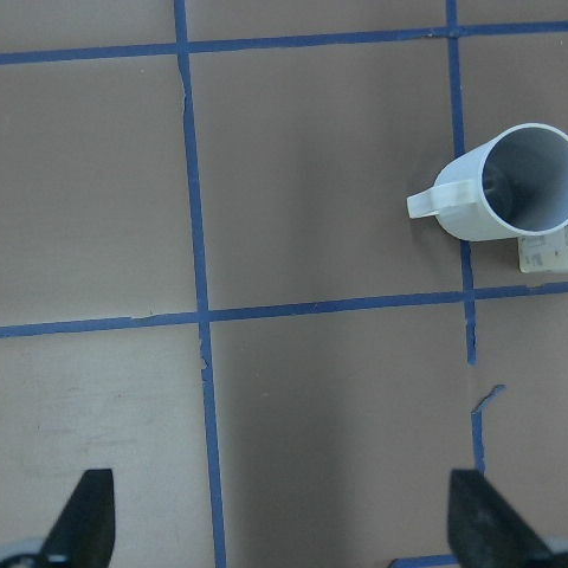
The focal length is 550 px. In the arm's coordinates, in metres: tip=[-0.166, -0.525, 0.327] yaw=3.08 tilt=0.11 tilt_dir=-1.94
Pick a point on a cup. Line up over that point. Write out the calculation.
Cup: pixel (520, 186)
Where the gripper would land: (237, 349)
Error right in the image ≈ 0.245 m
Error up in the image ≈ 0.139 m
Image right, in the arm's axes = (cos(yaw), sin(yaw)) = (cos(3.08), sin(3.08)) = (-0.998, 0.062)
Image up, in the arm's axes = (-sin(yaw), cos(yaw)) = (-0.062, -0.998)
Move = error right × image right + error up × image up = 0.245 × (-0.998, 0.062) + 0.139 × (-0.062, -0.998) = (-0.253, -0.124) m
Goal = tip + move = (-0.166, -0.525) + (-0.253, -0.124) = (-0.419, -0.649) m
Length of the move = √((-0.253)² + (-0.124)²) = 0.282 m
Lined up before moving (within 0.02 m)? 0.282 ≥ 0.02, so no
